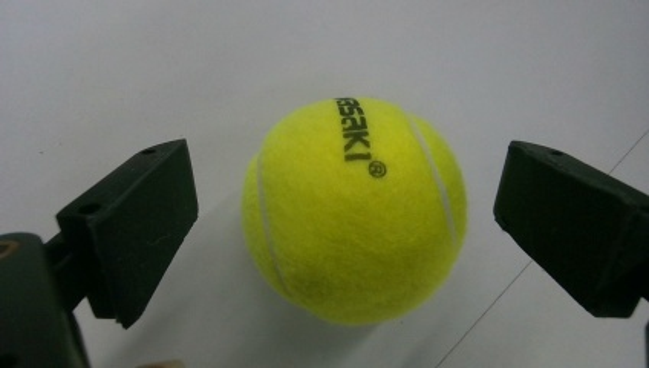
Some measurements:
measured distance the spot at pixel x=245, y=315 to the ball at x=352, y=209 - 72 millimetres
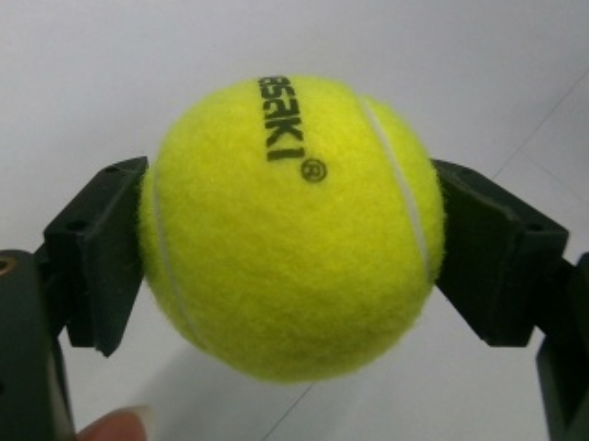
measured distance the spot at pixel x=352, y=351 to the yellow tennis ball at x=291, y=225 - 29 millimetres
